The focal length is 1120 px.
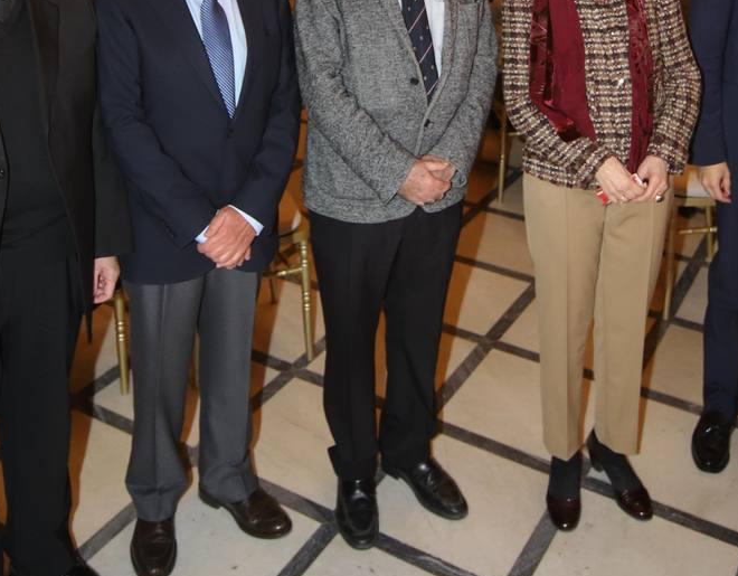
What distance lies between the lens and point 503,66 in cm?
252

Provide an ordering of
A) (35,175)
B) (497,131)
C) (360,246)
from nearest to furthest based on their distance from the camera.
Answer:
(35,175) < (360,246) < (497,131)

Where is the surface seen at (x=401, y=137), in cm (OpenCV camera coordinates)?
(7, -33, 245)

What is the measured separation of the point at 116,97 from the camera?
2.30 meters

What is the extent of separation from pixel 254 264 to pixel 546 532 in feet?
3.32

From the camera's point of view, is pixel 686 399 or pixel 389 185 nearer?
pixel 389 185

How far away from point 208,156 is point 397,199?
42 cm

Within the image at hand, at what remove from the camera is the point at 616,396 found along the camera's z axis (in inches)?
109

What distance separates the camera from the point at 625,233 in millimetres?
2563

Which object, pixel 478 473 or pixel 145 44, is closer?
pixel 145 44

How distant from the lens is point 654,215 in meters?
2.54

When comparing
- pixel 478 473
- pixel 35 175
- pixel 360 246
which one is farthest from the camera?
pixel 478 473

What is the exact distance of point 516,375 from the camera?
364cm

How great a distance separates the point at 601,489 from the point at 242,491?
953mm

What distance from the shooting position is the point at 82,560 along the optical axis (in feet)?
8.60

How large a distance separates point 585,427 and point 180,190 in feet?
5.16

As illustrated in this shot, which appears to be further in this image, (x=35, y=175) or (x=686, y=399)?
(x=686, y=399)

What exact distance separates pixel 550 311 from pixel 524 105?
0.49m

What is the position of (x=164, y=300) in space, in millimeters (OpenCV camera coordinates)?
(-449, 26, 2479)

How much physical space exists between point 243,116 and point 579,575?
1326 mm

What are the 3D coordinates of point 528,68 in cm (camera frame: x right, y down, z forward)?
(36, -49, 247)

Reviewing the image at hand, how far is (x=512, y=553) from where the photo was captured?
2749 millimetres

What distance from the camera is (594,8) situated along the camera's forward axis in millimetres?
2413
